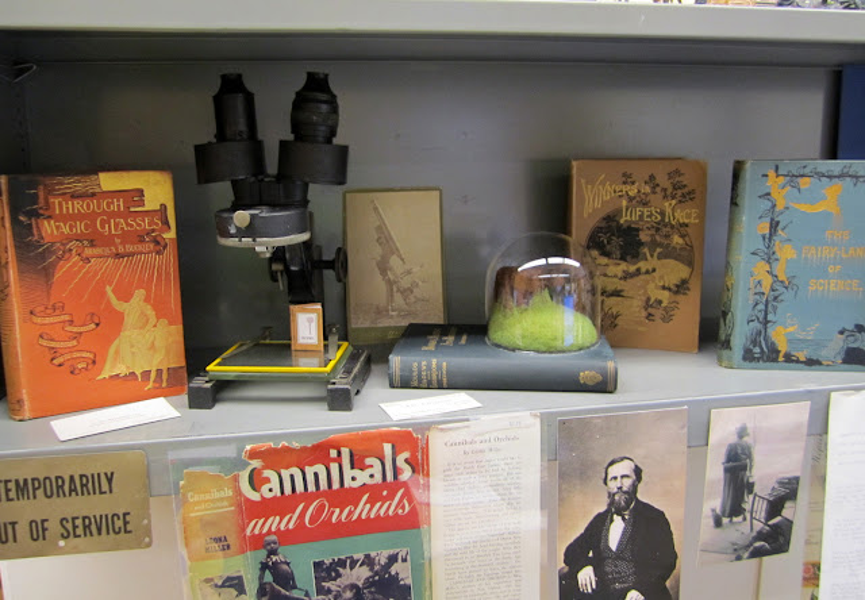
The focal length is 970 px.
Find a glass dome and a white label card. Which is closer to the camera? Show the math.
Glass dome: at (542, 296), depth ≈ 86.9 cm
White label card: at (114, 418), depth ≈ 78.3 cm
Depths: 78.3 < 86.9
Answer: white label card
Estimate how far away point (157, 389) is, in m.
0.829
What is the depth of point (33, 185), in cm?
76.6
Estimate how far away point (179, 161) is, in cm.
97.2
